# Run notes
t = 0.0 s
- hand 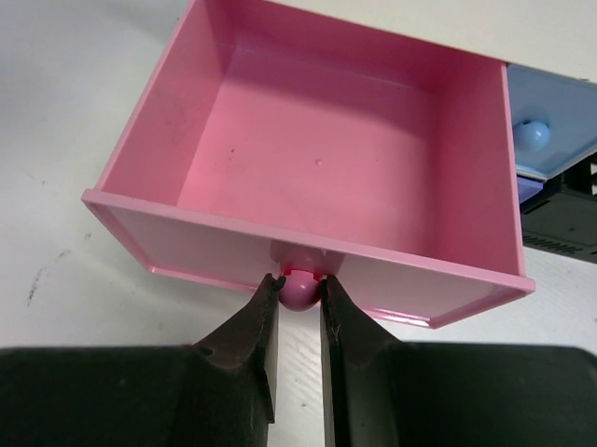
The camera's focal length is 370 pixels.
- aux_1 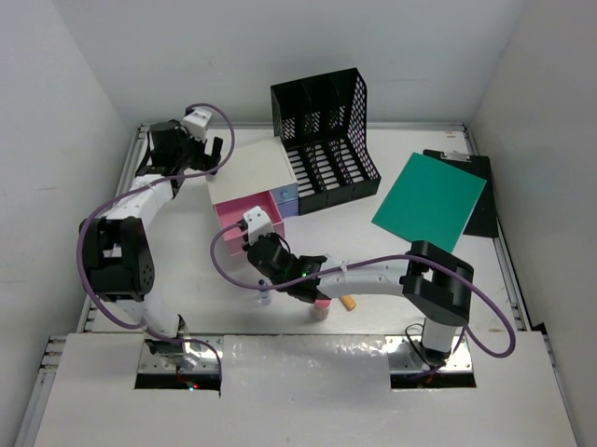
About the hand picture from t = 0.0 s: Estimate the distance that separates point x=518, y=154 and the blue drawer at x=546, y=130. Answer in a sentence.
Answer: In the real scene, point x=518, y=154 and the blue drawer at x=546, y=130 are separated by 2.7 cm, point to point.
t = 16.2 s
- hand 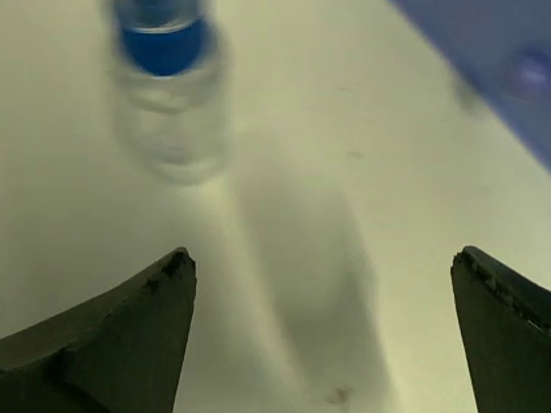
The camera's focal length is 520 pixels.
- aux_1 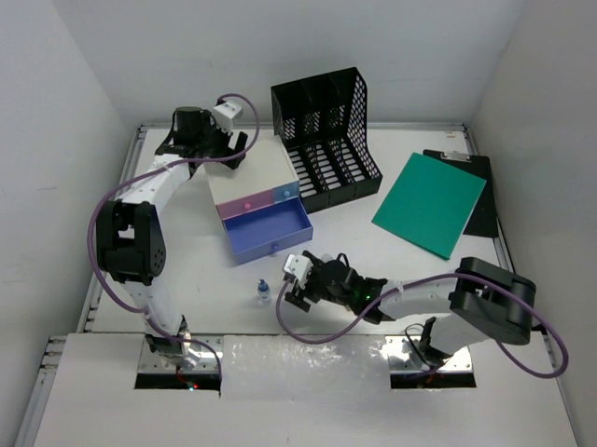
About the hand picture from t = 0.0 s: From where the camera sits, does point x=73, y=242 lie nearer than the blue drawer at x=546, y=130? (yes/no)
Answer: no
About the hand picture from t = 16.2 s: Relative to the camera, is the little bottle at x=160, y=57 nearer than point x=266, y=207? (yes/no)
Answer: yes
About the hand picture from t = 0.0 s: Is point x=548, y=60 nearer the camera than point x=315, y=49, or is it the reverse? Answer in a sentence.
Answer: Depth-wise, of point x=548, y=60 and point x=315, y=49, the nearer is point x=548, y=60.
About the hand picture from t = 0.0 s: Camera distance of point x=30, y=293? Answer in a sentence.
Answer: The camera is separated from point x=30, y=293 by 25.9 cm.
